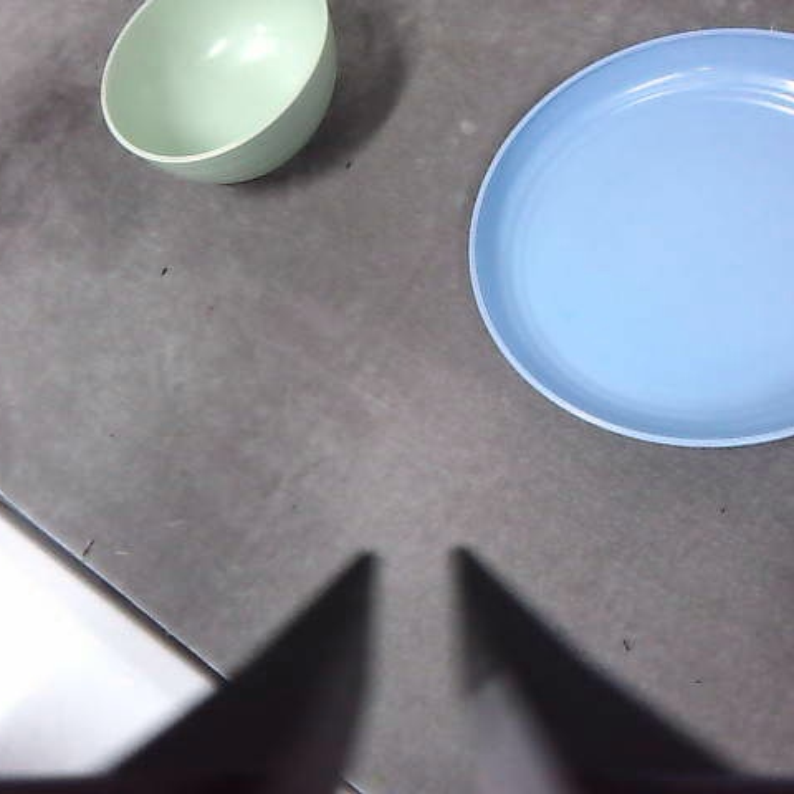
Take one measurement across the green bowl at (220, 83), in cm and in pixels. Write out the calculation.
Physical span ~ 12.7 cm
Edge pixels: (100, 92), (333, 92)
Span in the image = 333 - 100 = 233 px
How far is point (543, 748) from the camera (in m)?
0.070
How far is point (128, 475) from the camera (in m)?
0.393
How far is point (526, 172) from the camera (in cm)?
36.7
